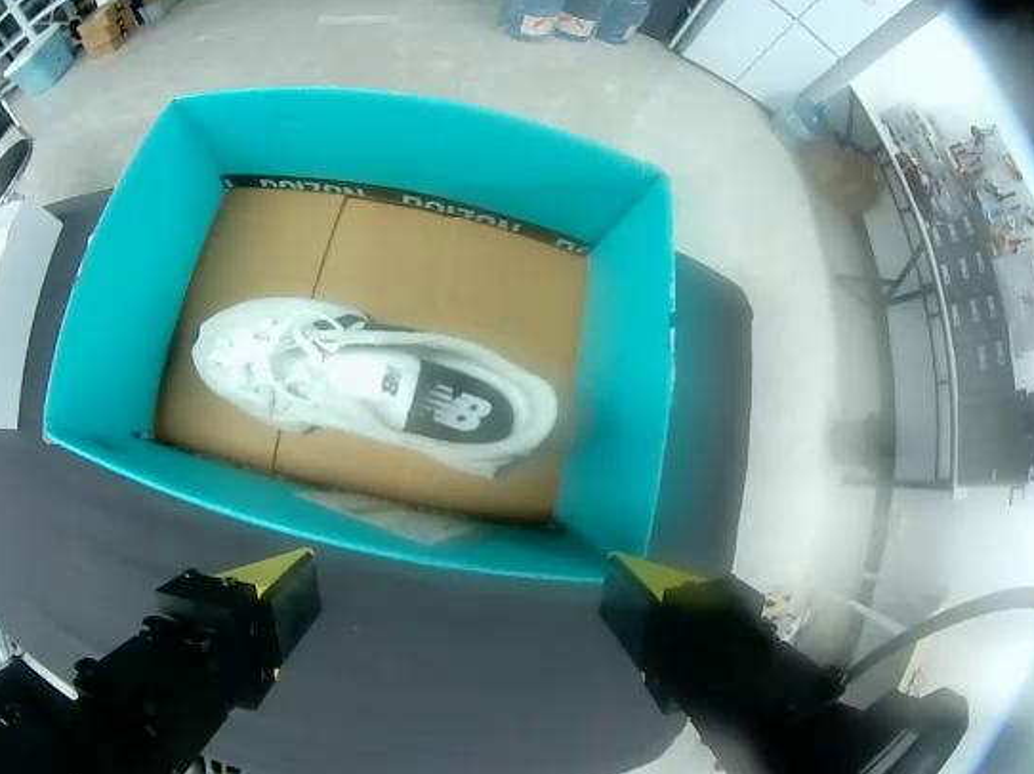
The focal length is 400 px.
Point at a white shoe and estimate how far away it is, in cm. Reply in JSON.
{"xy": [302, 365], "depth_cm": 25.5}
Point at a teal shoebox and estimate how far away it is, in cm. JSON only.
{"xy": [523, 170], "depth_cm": 27.4}
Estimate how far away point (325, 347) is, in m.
0.256
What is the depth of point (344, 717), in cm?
31.5
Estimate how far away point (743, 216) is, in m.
0.427
